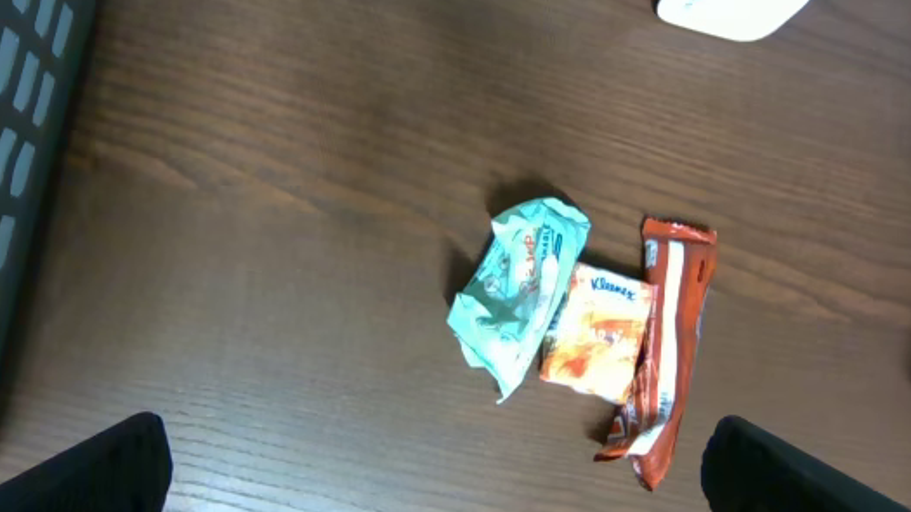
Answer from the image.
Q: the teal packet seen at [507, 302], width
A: Just about 5.0 cm.
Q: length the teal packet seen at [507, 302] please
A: 10.8 cm or so.
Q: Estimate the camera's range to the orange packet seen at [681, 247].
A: Looks like 35.4 cm.
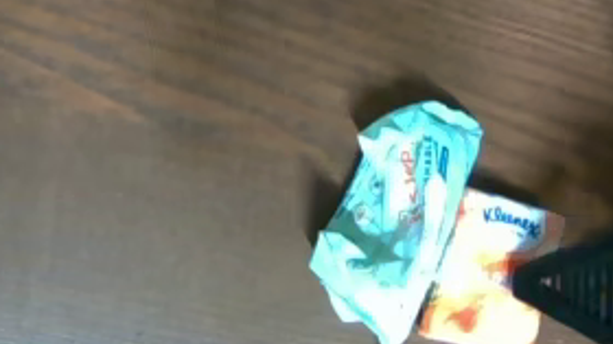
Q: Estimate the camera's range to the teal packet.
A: Looks like 31.7 cm.
